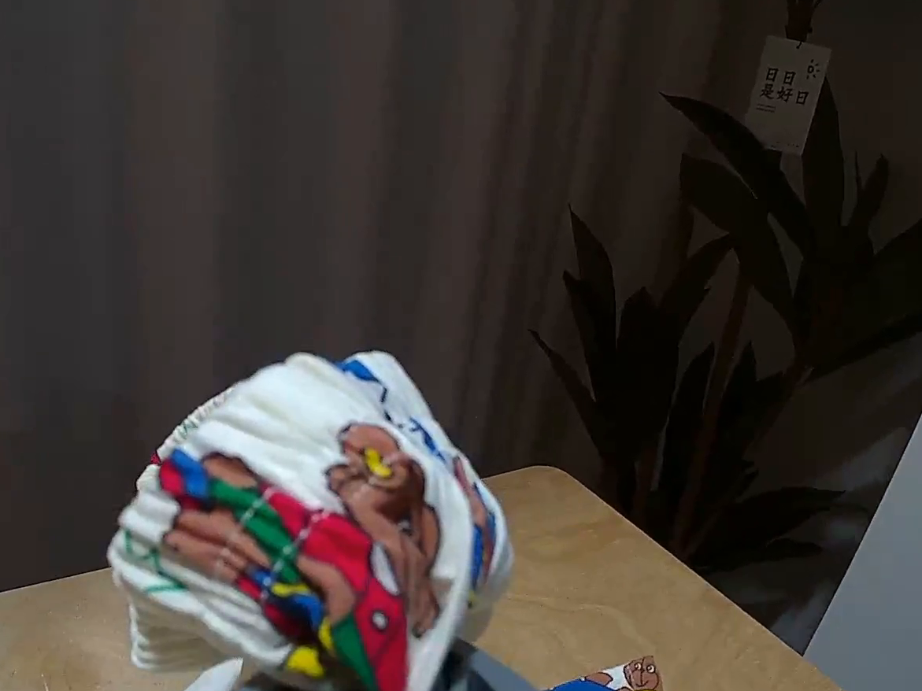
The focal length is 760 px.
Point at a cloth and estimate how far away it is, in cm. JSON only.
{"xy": [305, 533], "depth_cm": 9.8}
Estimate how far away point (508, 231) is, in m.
1.074
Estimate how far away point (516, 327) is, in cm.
116.9
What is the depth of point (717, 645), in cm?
39.4
